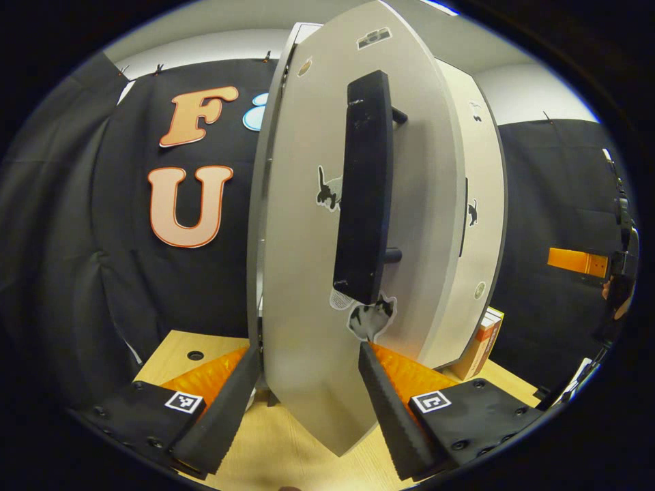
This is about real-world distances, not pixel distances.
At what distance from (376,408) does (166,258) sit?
0.805 metres

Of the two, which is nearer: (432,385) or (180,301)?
(432,385)

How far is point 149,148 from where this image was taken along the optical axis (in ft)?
1.736

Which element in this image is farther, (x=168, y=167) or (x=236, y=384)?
(x=168, y=167)

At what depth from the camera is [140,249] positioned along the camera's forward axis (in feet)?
1.930

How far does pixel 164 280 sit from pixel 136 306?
21.0 cm

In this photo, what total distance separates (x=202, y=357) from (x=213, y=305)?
0.234 meters

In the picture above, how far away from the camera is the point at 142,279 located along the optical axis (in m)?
0.608

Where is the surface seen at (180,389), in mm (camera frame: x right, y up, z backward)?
(-70, -81, -65)

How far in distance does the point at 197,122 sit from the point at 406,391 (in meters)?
0.920

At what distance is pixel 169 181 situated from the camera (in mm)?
571

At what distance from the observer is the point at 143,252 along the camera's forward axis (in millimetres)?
594

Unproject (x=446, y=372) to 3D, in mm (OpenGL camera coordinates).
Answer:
(371, -429, -483)

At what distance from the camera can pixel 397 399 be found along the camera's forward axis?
0.074 metres

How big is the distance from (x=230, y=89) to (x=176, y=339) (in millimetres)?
1112

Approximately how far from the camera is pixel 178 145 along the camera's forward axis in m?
0.559

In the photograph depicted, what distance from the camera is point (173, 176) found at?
22.49 inches

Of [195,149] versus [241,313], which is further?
[241,313]

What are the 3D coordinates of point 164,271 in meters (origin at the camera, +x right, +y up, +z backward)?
(-0.591, -0.105, -0.627)

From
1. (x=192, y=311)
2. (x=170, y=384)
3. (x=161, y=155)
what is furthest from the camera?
(x=192, y=311)

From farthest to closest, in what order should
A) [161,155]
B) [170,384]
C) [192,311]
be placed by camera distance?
[192,311] > [161,155] > [170,384]

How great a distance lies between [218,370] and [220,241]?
645mm

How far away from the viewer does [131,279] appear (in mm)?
577
